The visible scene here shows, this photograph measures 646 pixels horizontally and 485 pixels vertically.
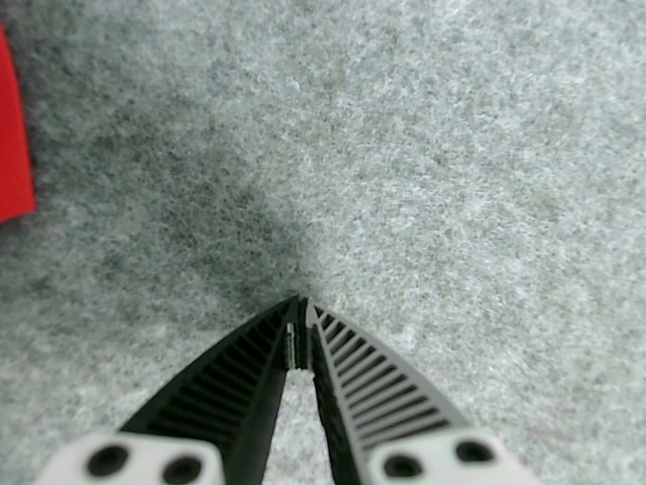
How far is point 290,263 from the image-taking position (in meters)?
0.133

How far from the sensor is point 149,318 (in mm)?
128

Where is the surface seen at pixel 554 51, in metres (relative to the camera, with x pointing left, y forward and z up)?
(-0.072, 0.138, 0.056)

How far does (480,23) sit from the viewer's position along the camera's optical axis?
0.135 metres

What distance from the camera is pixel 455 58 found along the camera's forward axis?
5.30 inches

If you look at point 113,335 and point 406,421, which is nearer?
point 406,421

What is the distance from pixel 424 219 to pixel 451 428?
72 mm

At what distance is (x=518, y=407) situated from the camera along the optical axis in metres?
0.146

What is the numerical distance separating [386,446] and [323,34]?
0.107 metres

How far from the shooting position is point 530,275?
5.61 inches

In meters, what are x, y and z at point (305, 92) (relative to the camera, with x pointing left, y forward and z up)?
(0.003, 0.130, 0.042)

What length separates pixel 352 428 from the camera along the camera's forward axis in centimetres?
7.9

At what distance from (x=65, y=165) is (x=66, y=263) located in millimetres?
26

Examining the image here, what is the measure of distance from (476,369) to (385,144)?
7.5 centimetres

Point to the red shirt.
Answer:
(13, 153)

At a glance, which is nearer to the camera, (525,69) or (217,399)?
(217,399)

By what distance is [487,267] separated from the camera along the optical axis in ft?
0.461
